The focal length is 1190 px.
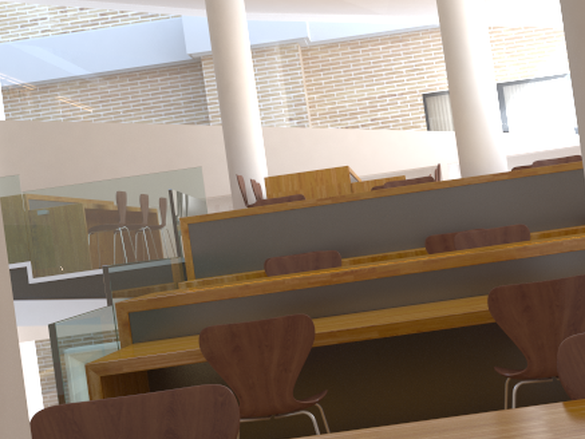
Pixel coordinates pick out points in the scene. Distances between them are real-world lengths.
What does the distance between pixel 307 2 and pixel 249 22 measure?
1396 mm

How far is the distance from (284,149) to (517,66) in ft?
10.3

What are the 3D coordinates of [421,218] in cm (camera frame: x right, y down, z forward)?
(84, 0, 774)

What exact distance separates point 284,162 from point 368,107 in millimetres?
1287

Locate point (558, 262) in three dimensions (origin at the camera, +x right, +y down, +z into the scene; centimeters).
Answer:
(111, 18, 487)

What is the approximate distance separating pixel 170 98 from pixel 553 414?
1372cm

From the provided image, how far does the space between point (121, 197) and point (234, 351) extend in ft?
22.0

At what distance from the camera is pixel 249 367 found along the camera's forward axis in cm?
398

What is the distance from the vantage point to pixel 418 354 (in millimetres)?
4871

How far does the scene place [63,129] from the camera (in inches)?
596

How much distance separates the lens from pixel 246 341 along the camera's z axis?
13.0ft

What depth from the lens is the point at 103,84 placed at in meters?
15.3

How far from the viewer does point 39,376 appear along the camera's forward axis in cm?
1540

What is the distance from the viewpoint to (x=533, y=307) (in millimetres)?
3878

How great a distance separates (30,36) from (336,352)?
452 inches

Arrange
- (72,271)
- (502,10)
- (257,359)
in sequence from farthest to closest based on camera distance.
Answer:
(502,10), (72,271), (257,359)

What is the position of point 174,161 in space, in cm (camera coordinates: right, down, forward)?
(-147, -73, 1500)

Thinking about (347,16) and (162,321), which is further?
(347,16)

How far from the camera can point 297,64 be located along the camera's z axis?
15.1 metres

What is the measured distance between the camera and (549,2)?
44.6ft

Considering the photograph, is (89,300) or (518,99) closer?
(89,300)

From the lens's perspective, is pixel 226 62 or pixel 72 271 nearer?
pixel 72 271

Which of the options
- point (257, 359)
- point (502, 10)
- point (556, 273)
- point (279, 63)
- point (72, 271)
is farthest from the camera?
point (279, 63)
